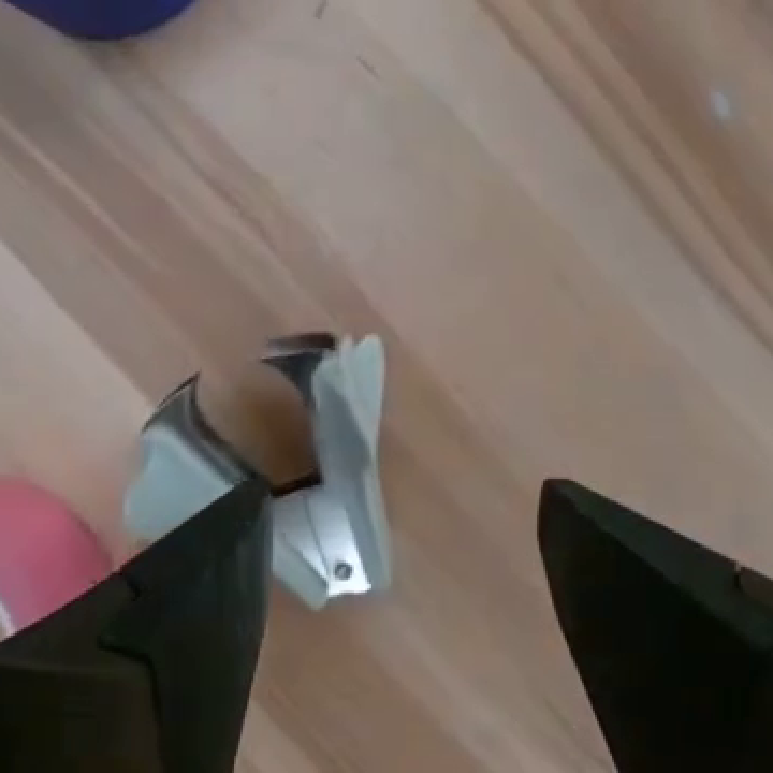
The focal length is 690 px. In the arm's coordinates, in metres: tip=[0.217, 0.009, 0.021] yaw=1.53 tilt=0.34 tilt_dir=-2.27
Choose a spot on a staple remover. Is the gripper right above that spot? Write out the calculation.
Staple remover: pixel (351, 469)
Where the gripper would land: (447, 452)
Gap right in the image ≈ -0.016 m
Gap up in the image ≈ -0.001 m
Image right, in the arm's axes = (cos(yaw), sin(yaw)) = (cos(1.53), sin(1.53)) = (0.041, 0.999)
Image up, in the arm's axes = (-sin(yaw), cos(yaw)) = (-0.999, 0.041)
Move = gap right × image right + gap up × image up = -0.016 × (0.041, 0.999) + (-0.001) × (-0.999, 0.041) = (0.000, -0.016) m
New position = tip + move = (0.217, 0.009) + (0.000, -0.016) = (0.217, -0.007) m
Length of the move = √(0.000² + (-0.016)²) = 0.016 m
Lined up (within 0.02 m)? 0.016 < 0.02, so yes
